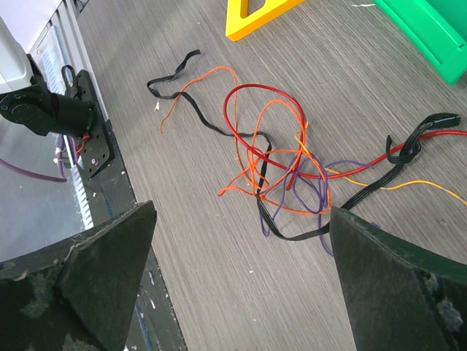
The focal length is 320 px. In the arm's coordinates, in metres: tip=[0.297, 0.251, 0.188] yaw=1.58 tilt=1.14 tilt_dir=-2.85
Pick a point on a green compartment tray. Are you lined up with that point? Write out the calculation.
Green compartment tray: at (446, 32)
Spot straight below the gripper: (341, 222)
Gap right in the picture ≈ 0.096 m
Gap up in the picture ≈ 0.131 m
Picture right, in the arm's axes = (cos(yaw), sin(yaw)) = (cos(1.58), sin(1.58)) = (-0.009, 1.000)
Picture up, in the arm's axes = (-sin(yaw), cos(yaw)) = (-1.000, -0.009)
Move = gap right × picture right + gap up × picture up = 0.096 × (-0.009, 1.000) + 0.131 × (-1.000, -0.009) = (-0.132, 0.095) m
Target = tip + move = (0.297, 0.251) + (-0.132, 0.095) = (0.165, 0.346) m
Distance to move = √((-0.132)² + 0.095²) = 0.163 m
Lined up (within 0.02 m)? 0.163 ≥ 0.02, so no
